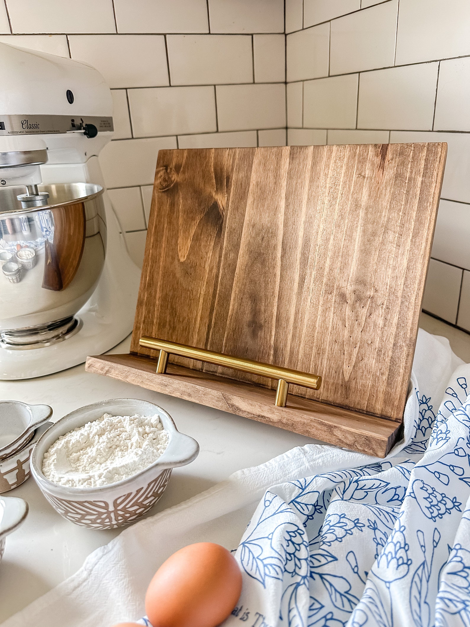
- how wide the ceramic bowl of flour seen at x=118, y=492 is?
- 11.8 centimeters
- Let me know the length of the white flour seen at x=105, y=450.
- 10.5 centimeters
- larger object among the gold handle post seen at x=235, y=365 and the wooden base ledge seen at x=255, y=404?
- The wooden base ledge
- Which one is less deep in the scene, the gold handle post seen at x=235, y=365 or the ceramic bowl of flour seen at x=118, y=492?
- The ceramic bowl of flour
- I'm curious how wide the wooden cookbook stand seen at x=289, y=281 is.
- 31.5 centimeters
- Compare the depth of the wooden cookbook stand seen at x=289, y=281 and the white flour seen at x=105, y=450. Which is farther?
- The wooden cookbook stand
